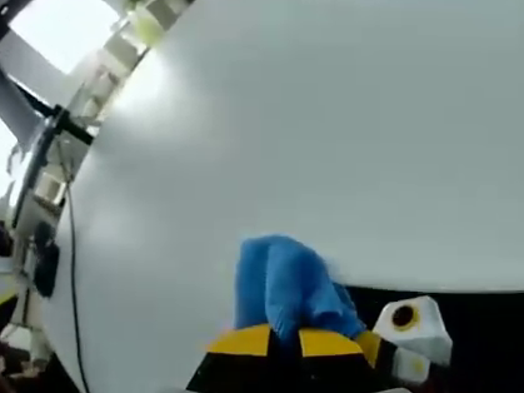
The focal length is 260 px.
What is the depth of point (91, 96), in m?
3.211
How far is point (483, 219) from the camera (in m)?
0.107
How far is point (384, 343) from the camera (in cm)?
9.7
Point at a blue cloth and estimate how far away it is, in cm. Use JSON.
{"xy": [287, 289], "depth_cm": 10.7}
